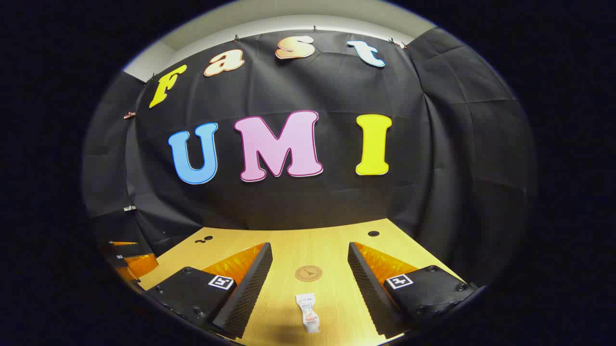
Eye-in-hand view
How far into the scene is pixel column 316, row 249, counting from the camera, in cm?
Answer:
56.7cm
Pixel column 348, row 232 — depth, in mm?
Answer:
675mm
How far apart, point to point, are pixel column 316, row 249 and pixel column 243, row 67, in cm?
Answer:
99.0cm
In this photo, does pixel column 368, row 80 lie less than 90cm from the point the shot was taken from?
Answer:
yes
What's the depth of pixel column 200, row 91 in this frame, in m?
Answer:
0.504m
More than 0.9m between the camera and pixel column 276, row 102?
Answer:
no
